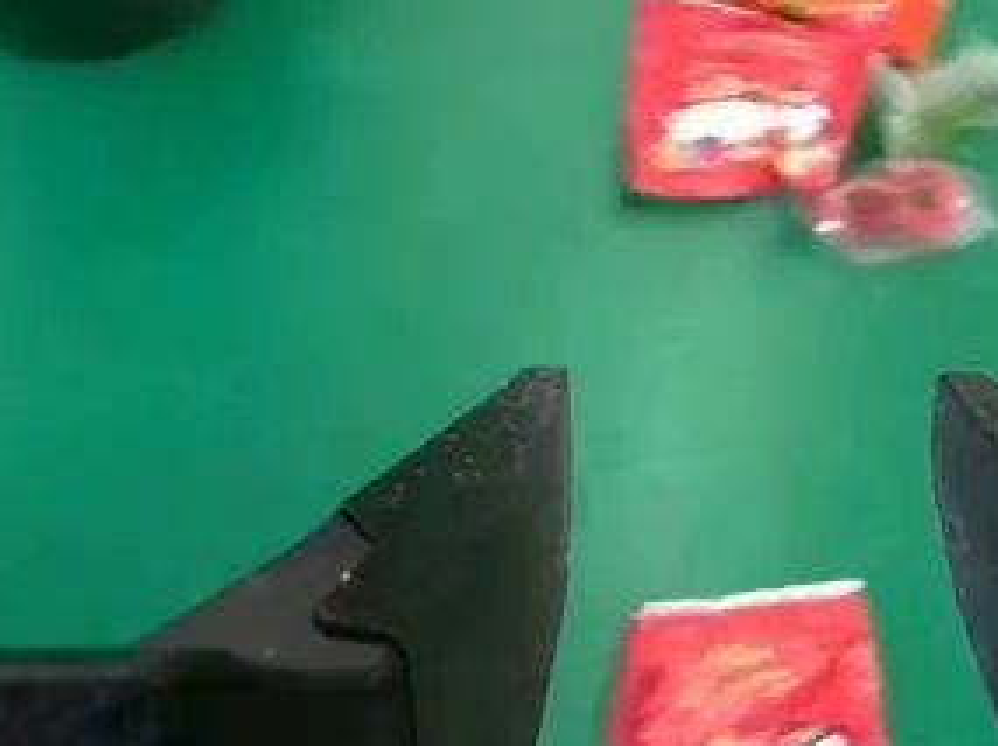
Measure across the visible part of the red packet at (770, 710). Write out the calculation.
True span ≈ 7.6 cm
Endpoints: (614, 710), (880, 710)
Span in pixels = 880 - 614 = 266 px
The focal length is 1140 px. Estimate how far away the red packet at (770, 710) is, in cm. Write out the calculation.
Distance from the camera = focal length × true span / span in pixels = 1140 × 7.6 / 266 = 32.6 cm
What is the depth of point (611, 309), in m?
0.343
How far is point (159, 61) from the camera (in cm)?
33.9
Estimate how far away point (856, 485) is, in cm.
34.2
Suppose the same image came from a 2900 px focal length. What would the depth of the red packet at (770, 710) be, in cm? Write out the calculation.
Distance from the camera = focal length × true span / span in pixels = 2900 × 7.6 / 266 = 82.9 cm
